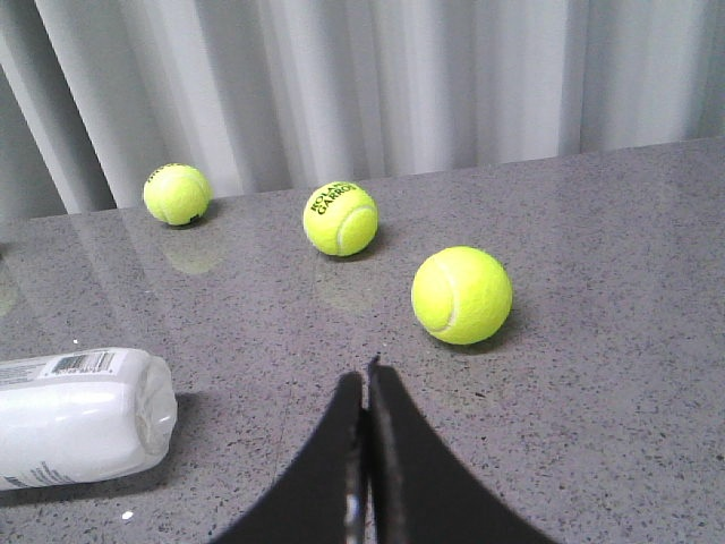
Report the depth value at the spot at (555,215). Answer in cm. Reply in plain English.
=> In camera coordinates, the spot at (555,215) has a depth of 52.9 cm.
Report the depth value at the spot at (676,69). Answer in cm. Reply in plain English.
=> In camera coordinates, the spot at (676,69) has a depth of 61.5 cm.
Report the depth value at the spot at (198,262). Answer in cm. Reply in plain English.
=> In camera coordinates, the spot at (198,262) has a depth of 54.6 cm.
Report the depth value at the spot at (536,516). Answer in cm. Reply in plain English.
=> In camera coordinates, the spot at (536,516) has a depth of 27.9 cm.
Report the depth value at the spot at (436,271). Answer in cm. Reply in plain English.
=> In camera coordinates, the spot at (436,271) has a depth of 36.9 cm.
